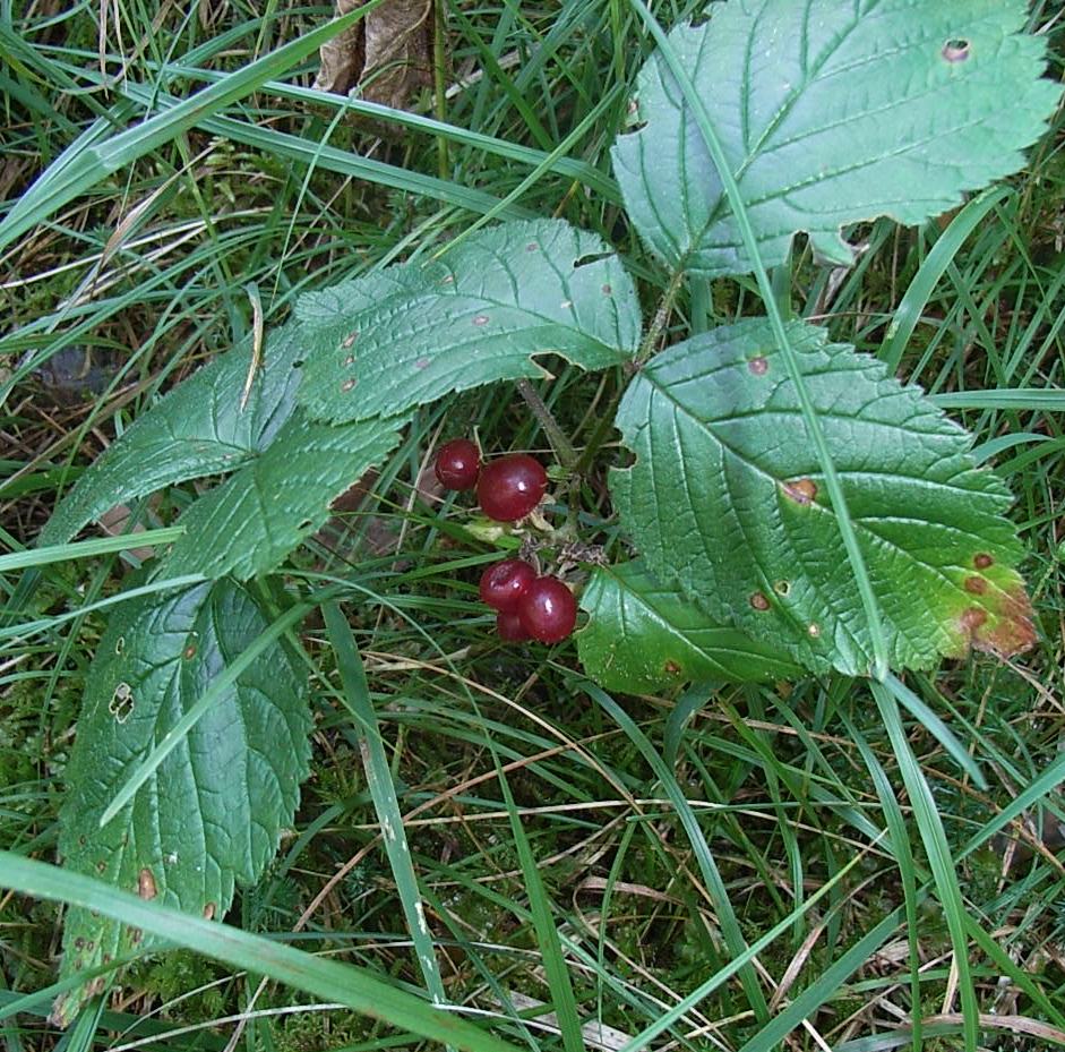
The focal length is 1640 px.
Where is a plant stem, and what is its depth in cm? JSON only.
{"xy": [630, 369], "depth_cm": 22.2}
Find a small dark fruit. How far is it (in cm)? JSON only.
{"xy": [510, 487], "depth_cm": 22.4}
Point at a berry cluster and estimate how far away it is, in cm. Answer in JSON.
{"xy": [512, 576], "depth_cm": 22.9}
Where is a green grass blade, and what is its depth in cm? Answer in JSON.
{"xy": [383, 793], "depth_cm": 24.0}
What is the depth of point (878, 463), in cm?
20.7
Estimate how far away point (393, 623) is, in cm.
27.5
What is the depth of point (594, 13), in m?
0.28
